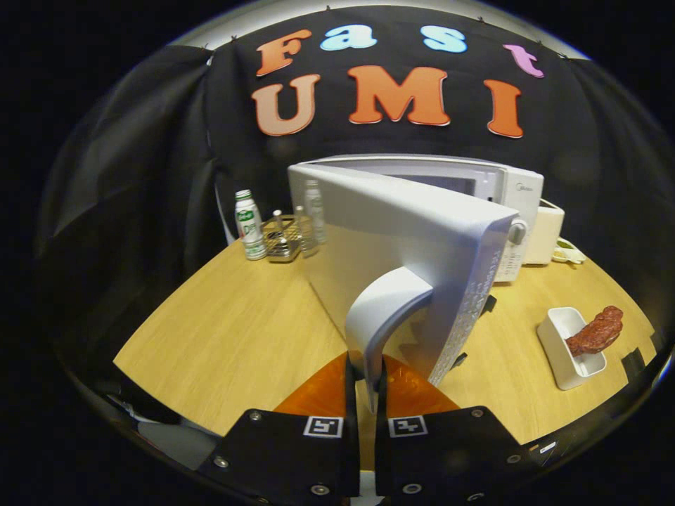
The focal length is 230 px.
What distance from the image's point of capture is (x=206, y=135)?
78.1 centimetres

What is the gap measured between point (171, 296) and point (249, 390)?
0.378 metres

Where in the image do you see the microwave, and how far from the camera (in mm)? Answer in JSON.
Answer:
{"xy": [505, 190], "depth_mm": 274}

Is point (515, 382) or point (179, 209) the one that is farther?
point (179, 209)

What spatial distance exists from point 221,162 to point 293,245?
0.696 meters

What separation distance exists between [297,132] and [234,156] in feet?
1.041

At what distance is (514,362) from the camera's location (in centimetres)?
21.0

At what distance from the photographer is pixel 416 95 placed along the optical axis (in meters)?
0.574

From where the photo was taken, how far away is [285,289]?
17.52 inches

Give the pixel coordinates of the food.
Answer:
(596, 330)

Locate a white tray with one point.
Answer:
(564, 351)

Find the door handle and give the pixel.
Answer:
(384, 309)

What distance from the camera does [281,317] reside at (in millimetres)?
374

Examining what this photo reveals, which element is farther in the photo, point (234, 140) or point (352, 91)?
point (234, 140)

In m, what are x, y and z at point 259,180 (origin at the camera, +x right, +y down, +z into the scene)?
(-0.335, -0.353, 0.898)

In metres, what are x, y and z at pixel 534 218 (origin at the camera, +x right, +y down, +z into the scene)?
(0.325, -0.073, 0.279)

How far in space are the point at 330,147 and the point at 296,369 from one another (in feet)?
2.591

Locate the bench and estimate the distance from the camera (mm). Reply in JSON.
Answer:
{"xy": [223, 330], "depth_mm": 353}

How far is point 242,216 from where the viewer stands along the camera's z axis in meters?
0.519

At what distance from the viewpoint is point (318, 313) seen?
1.227ft

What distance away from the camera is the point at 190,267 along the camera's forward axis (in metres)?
0.877

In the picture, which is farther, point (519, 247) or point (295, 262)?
point (295, 262)
